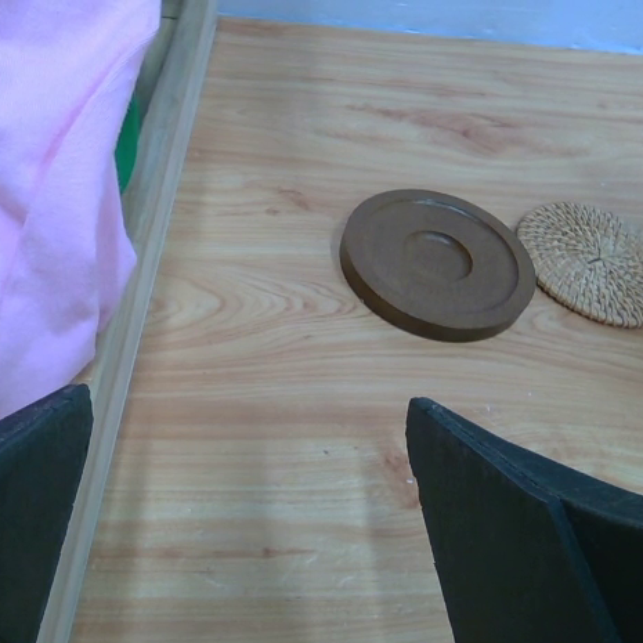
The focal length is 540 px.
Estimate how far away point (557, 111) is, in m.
0.431
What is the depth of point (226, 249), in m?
0.307
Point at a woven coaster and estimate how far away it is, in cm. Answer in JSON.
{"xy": [599, 266], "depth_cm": 31.8}
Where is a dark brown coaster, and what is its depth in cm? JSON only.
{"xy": [427, 259], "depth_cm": 30.6}
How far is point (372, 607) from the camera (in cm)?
20.3
